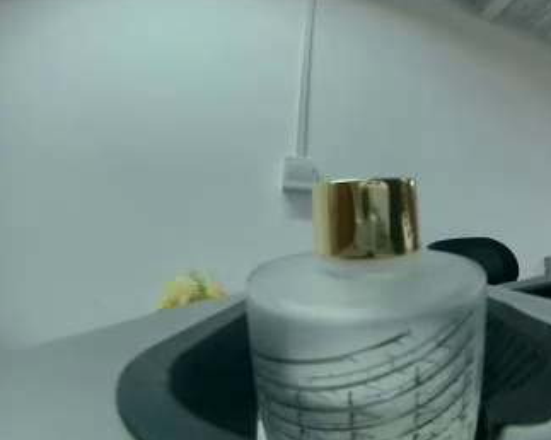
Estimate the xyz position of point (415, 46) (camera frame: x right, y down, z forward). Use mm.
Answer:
(490, -655, 723)

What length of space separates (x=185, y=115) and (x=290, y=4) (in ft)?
1.741

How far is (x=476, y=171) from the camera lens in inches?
27.26

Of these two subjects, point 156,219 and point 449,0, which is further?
point 449,0

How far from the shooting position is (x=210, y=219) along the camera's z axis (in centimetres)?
66.4

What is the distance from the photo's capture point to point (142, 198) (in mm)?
664

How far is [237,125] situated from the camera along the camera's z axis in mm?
681

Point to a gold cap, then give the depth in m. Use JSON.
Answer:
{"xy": [367, 217], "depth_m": 0.067}

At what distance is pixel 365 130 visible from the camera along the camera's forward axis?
69.2 centimetres

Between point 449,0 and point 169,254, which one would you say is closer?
point 169,254

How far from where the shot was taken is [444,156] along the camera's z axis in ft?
2.273

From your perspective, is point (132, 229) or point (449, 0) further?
point (449, 0)

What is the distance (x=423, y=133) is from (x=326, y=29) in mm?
494

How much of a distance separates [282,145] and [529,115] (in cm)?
115.3

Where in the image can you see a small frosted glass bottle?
[367,394]

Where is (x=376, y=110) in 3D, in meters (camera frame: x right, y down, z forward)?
(0.297, -0.339, 0.698)

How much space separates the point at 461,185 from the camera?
2.257 feet

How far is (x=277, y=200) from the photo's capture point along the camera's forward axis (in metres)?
0.671

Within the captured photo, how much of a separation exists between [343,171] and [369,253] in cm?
65.0
